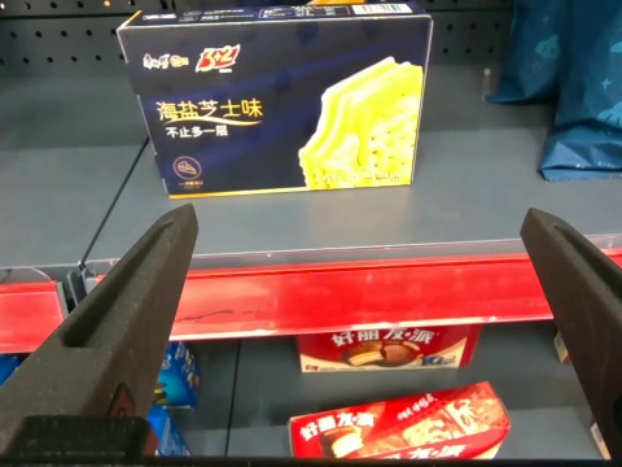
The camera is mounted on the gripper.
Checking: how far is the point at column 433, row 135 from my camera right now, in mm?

337 mm or so.

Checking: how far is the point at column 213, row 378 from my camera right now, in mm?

640 mm or so.

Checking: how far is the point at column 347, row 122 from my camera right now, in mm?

263 mm or so.

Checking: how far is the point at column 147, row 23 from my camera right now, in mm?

236 mm or so.

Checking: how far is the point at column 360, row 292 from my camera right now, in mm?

242 mm or so.

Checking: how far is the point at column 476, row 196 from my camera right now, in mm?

270 mm or so.

